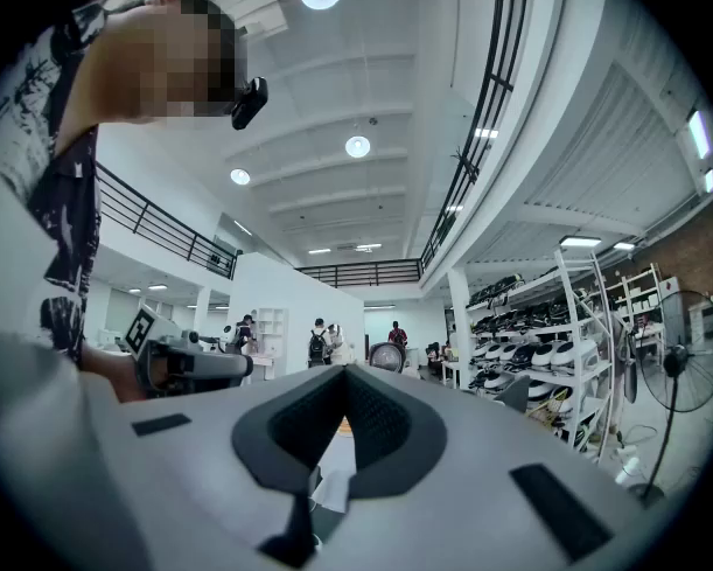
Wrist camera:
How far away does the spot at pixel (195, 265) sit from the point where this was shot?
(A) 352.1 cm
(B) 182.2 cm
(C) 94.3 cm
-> A
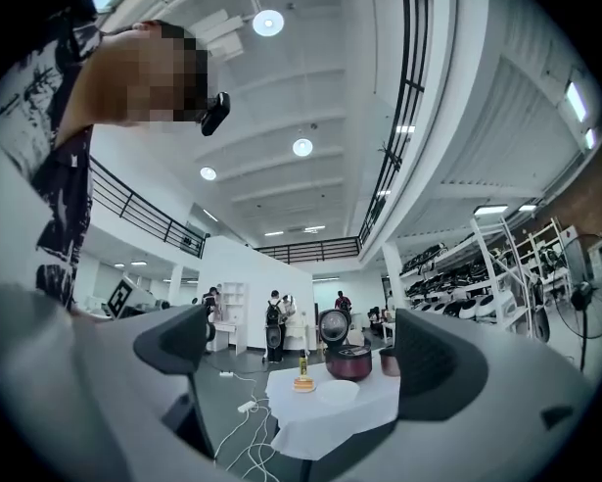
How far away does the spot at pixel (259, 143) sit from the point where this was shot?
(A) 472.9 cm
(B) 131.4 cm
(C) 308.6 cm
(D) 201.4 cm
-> A
